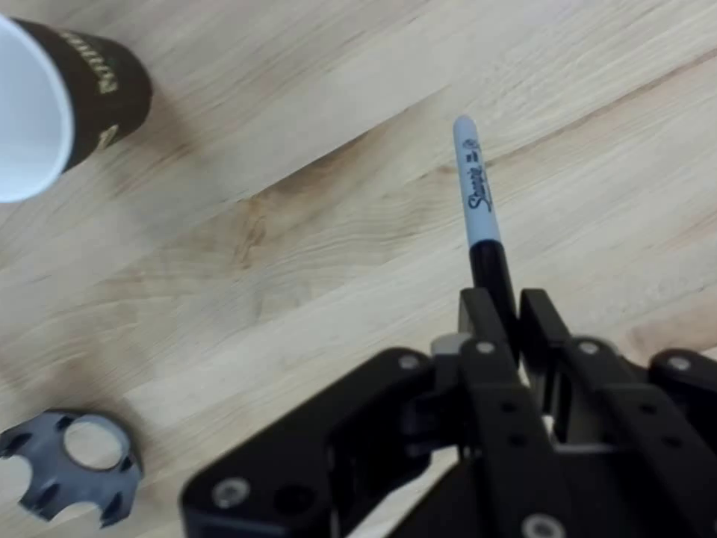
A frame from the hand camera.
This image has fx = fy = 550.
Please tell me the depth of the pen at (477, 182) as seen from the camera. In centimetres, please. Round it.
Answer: 20cm.
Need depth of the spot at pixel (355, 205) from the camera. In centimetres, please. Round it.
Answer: 38cm.
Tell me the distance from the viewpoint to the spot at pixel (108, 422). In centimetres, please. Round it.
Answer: 46cm.
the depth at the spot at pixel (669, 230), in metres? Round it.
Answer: 0.35m.
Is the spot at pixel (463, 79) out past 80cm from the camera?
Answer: No.
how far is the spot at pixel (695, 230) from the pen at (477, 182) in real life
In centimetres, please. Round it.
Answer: 24cm.
